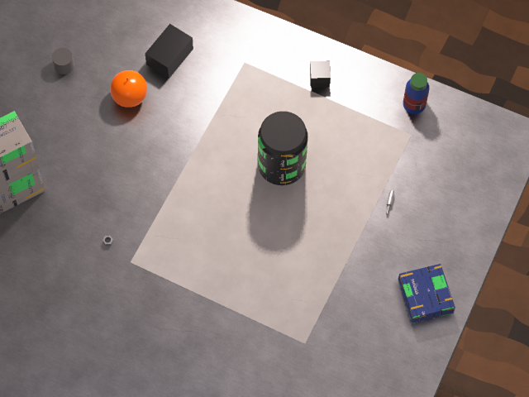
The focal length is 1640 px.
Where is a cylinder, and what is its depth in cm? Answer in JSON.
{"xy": [63, 60], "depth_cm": 299.6}
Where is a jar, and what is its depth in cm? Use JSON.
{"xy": [282, 148], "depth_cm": 281.4}
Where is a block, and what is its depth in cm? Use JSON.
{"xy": [169, 50], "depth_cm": 299.7}
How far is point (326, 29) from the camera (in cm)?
405.1
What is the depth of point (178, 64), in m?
3.02
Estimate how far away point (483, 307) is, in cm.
374.9
